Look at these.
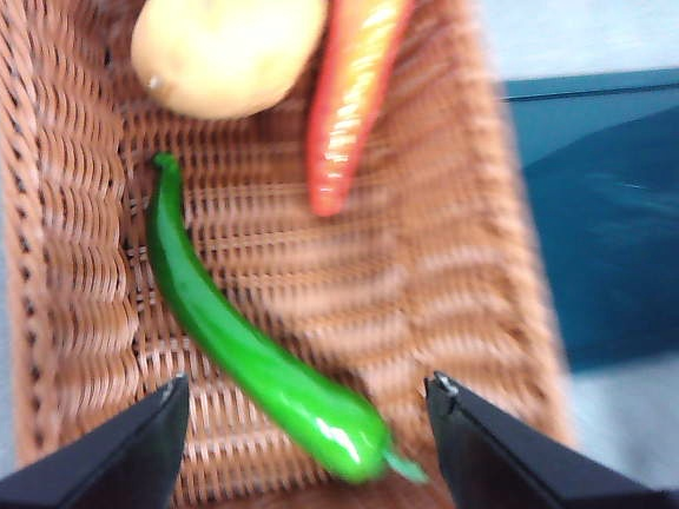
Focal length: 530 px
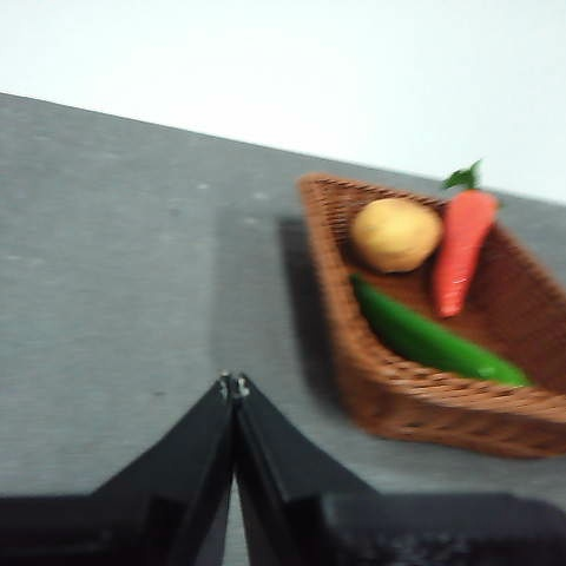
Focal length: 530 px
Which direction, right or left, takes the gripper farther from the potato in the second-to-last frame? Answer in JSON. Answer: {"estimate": "right"}
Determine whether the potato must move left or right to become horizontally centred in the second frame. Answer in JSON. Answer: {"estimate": "left"}
